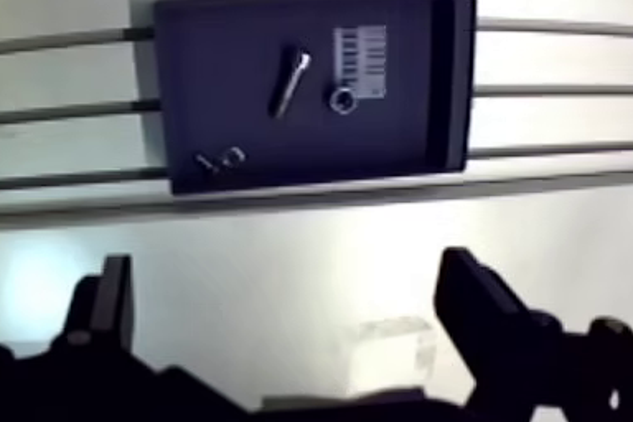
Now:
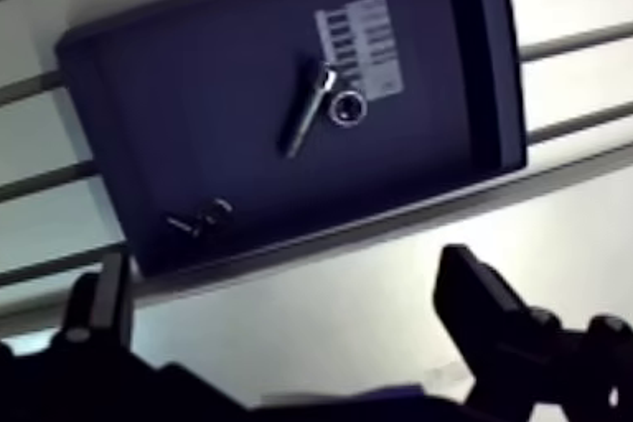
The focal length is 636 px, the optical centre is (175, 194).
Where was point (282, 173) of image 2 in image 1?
[285, 139]
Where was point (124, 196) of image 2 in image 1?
[171, 133]
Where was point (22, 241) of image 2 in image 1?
[77, 152]
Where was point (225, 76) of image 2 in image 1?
[261, 59]
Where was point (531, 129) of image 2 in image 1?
[473, 146]
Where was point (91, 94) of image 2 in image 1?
[167, 50]
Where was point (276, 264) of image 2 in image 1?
[265, 208]
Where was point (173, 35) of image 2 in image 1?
[232, 22]
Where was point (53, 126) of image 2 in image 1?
[127, 68]
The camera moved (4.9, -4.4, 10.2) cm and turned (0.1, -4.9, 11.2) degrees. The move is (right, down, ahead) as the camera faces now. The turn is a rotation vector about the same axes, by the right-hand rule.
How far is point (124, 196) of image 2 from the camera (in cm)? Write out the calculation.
Same point in image 1: (171, 133)
Lens distortion: small
Corrected for the turn = (171, 133) rotated by (-0.1, 4.9, -11.2) degrees = (213, 131)
Disparity in x = 213 - 124 = 89 px
Pixels from centre = 213 - 175 = 38 px
Depth = (focal length · move right - pixels from centre · move ahead) / disparity = (636 · 4.9 - 38 · 10.2) / 89 = (3116.4 - 387.6) / 89 = 2728.8 / 89 = 30.7 cm
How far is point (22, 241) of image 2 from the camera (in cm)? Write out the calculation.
Same point in image 1: (77, 152)
Lens distortion: small
Corrected for the turn = (77, 152) rotated by (-0.1, 4.9, -11.2) degrees = (126, 168)
Disparity in x = 126 - 22 = 104 px
Pixels from centre = 126 - 175 = -49 px
Depth = (focal length · move right - pixels from centre · move ahead) / disparity = (636 · 4.9 - (-49) · 10.2) / 104 = (3116.4 - (-499.8)) / 104 = 3616.2 / 104 = 34.8 cm
